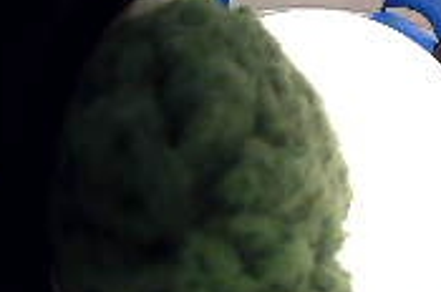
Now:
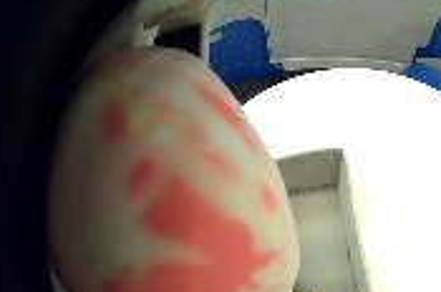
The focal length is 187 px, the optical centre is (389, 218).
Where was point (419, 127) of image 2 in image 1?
[370, 59]
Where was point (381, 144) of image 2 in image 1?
[327, 73]
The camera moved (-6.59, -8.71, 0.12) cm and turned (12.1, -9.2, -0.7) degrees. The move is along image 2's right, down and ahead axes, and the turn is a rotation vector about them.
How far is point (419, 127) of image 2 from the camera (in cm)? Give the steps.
Match in image 1: (370, 59)
Lens distortion: too large to triangulate
Depth by eye ~ 54.4 cm
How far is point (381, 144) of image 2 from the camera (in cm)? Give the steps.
Match in image 1: (327, 73)
Lens distortion: too large to triangulate
Depth by eye ~ 49.0 cm
